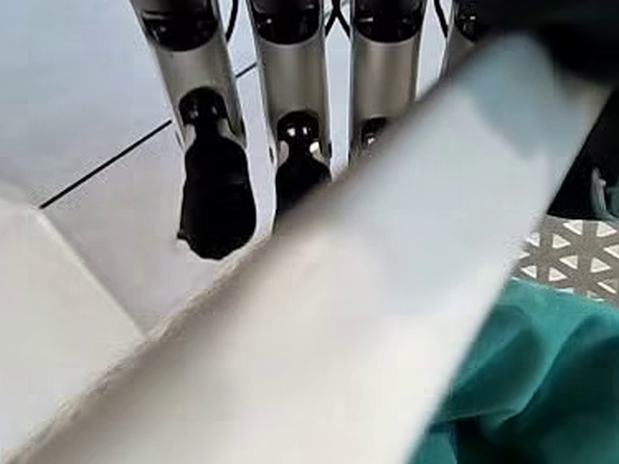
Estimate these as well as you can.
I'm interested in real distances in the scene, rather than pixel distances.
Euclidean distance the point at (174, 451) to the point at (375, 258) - 0.03 meters
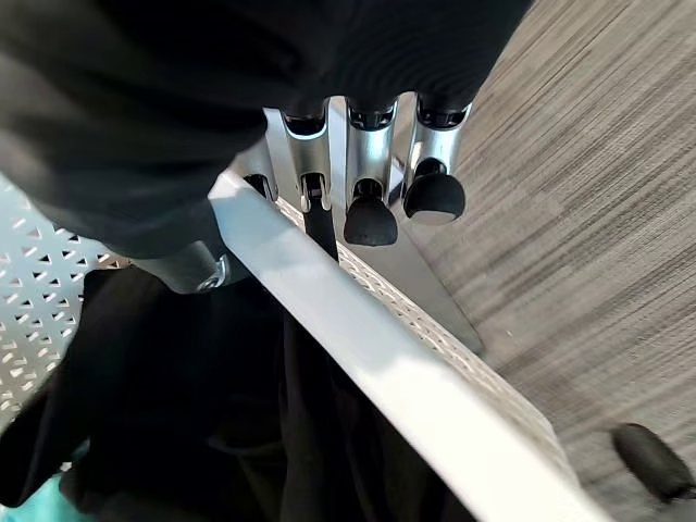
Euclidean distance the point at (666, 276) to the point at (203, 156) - 0.78 meters
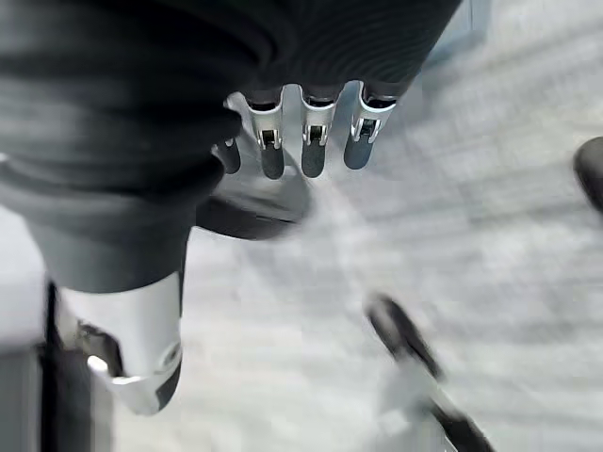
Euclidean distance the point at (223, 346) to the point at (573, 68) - 0.91 meters
